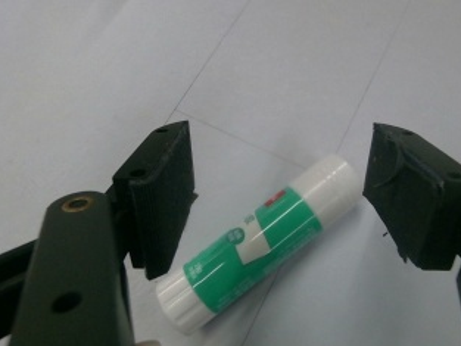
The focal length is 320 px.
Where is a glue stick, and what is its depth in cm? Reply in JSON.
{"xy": [201, 287], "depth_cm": 12.6}
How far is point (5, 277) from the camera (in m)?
0.07
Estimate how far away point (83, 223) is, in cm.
7.0
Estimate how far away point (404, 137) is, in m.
0.10
